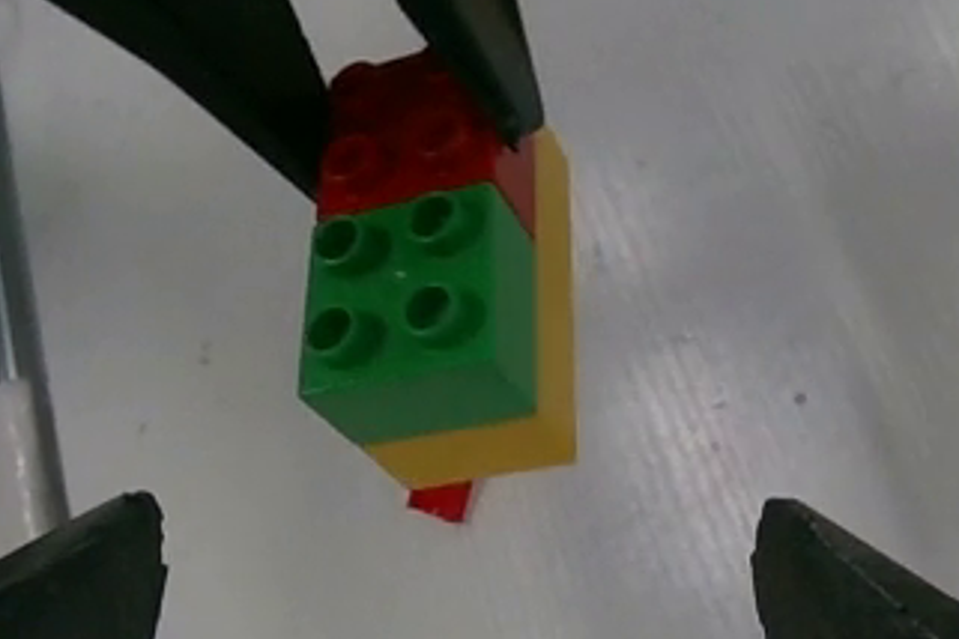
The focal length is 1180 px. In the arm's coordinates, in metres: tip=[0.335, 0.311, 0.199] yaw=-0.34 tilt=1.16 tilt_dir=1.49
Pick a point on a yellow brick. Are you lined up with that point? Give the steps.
Yellow brick: pixel (527, 443)
Going straight down, the gripper lands at: (836, 580)
Error right in the picture ≈ -0.007 m
Error up in the picture ≈ 0.014 m
Picture right, in the arm's axes = (cos(yaw), sin(yaw)) = (cos(-0.34), sin(-0.34)) = (0.943, -0.333)
Picture up, in the arm's axes = (-sin(yaw), cos(yaw)) = (0.333, 0.943)
Move = error right × picture right + error up × picture up = -0.007 × (0.943, -0.333) + 0.014 × (0.333, 0.943) = (-0.002, 0.016) m
Target = tip + move = (0.335, 0.311) + (-0.002, 0.016) = (0.333, 0.327) m
Distance to move = √((-0.002)² + 0.016²) = 0.016 m
Lined up (within 0.02 m)? 0.016 < 0.02, so yes
